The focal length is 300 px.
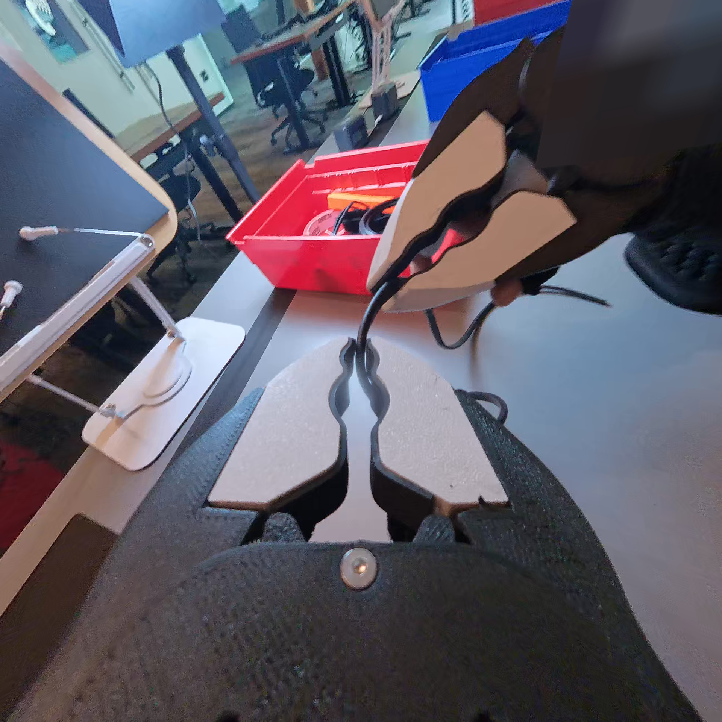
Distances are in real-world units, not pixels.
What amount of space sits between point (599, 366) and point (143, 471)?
1.633 ft

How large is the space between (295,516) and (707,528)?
0.283m

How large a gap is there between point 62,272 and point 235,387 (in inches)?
7.86

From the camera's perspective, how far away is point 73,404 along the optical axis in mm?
1677

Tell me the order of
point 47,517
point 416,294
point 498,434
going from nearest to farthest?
point 498,434, point 416,294, point 47,517

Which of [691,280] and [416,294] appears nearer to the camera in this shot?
[416,294]

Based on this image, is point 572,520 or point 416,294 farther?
point 416,294

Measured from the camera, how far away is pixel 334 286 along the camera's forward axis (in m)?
0.431

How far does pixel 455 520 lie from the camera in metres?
0.062

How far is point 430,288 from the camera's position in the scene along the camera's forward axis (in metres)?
0.148

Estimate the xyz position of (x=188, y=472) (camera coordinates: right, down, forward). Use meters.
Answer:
(-0.039, 0.025, 0.069)

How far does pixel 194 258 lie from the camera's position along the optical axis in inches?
89.95

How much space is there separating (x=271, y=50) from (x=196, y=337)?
307.2 cm

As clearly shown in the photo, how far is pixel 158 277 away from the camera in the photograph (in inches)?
89.27

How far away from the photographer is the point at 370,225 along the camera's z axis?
0.441 m

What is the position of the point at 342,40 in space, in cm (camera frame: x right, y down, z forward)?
(-23.5, -405.8, 383.0)

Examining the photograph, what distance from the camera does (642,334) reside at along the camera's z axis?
28.2 centimetres

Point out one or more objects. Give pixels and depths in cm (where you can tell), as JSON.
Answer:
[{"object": "blue bin", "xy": [469, 70]}, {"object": "thin black cable", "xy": [369, 312]}, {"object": "dark panel", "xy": [58, 195], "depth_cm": 29.6}, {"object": "red bin", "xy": [297, 250], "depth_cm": 38.4}, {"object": "grey table", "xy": [586, 430], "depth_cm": 25.0}]
